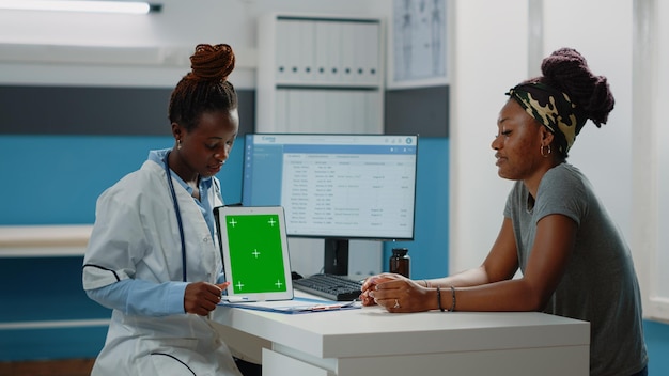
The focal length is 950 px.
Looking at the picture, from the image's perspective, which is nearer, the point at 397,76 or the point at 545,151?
the point at 545,151

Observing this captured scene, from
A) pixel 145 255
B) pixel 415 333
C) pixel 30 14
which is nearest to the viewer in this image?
pixel 415 333

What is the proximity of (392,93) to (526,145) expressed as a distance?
2.19 metres

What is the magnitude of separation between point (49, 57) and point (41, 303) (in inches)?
43.0

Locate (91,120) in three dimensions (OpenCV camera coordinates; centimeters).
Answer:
(-108, -30, 423)

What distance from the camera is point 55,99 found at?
13.7 feet

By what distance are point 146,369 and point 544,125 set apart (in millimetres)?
992

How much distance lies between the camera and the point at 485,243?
12.1 feet

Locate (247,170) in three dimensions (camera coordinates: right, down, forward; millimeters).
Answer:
(-254, -52, 2775)

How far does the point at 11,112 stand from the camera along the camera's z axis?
414 centimetres

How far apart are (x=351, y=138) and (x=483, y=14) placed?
4.29ft

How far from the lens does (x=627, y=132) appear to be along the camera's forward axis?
292 centimetres

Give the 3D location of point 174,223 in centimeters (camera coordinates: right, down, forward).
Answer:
(-34, 8, 205)

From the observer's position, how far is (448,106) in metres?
3.91

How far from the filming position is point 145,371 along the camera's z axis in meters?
1.97

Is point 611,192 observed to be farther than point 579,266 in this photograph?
Yes

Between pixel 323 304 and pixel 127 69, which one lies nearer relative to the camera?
pixel 323 304

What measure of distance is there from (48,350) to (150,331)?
2.41 meters

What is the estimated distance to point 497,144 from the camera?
2.13 m

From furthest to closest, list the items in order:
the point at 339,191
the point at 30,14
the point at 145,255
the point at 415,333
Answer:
the point at 30,14 → the point at 339,191 → the point at 145,255 → the point at 415,333

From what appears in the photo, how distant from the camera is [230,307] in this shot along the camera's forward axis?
6.63 ft

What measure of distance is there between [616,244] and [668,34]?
939 mm

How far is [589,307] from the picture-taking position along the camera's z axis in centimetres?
203
